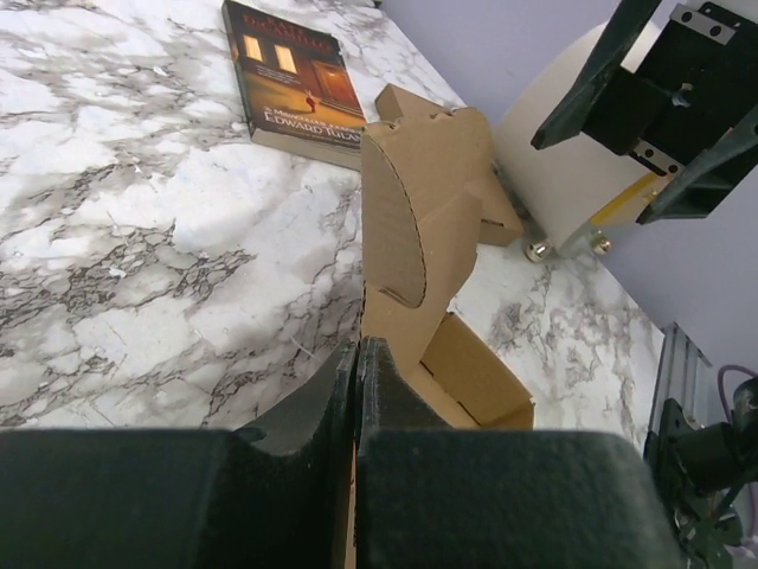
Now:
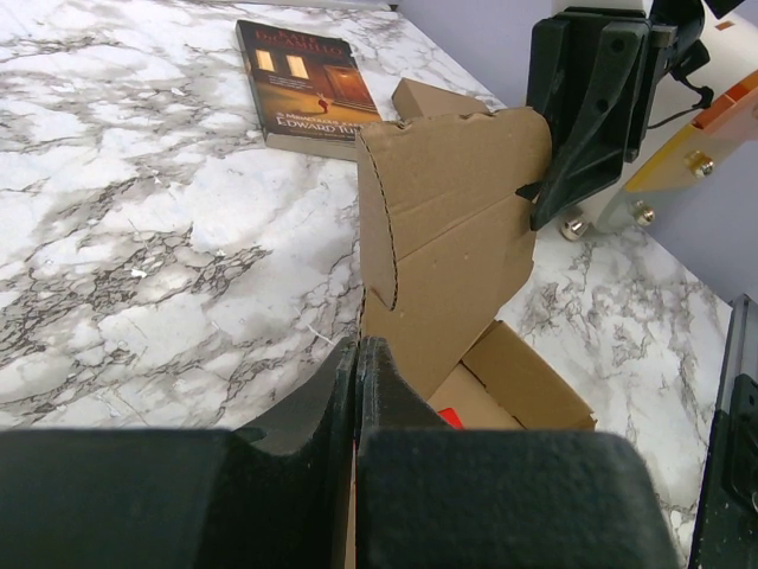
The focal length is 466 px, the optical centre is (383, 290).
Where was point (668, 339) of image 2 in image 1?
[612, 363]
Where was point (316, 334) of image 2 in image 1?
[299, 347]
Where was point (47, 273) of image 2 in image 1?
[16, 267]
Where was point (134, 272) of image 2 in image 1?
[112, 270]
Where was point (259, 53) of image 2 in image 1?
[248, 40]
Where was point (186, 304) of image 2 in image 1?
[168, 309]
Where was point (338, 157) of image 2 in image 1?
[322, 159]
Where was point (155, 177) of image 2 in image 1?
[136, 165]
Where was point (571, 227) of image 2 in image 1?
[535, 249]
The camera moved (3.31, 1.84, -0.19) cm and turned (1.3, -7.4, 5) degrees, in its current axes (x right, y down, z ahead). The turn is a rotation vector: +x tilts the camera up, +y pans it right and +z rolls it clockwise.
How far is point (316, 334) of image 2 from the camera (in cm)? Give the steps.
In image 1: (299, 347)
Lens distortion: small
Without the rotation = (299, 347) rotated by (-1.3, 7.4, -5) degrees = (365, 361)
Parallax in x = 365 - 316 = 49 px
Pixels from centre = 365 - 383 = -18 px
Depth = (focal length * move right - pixels from centre * move ahead) / parallax = (466 * 3.31 - (-18) * (-0.19)) / 49 = (1542.46 - 3.42) / 49 = 1539.04 / 49 = 31.4 cm
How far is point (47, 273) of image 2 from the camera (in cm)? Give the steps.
In image 1: (16, 267)
Lens distortion: small
Without the rotation = (16, 267) rotated by (-1.3, 7.4, -5) degrees = (105, 306)
Parallax in x = 105 - 47 = 58 px
Pixels from centre = 105 - 383 = -278 px
Depth = (focal length * move right - pixels from centre * move ahead) / parallax = (466 * 3.31 - (-278) * (-0.19)) / 58 = (1542.46 - 52.82) / 58 = 1489.64 / 58 = 25.7 cm
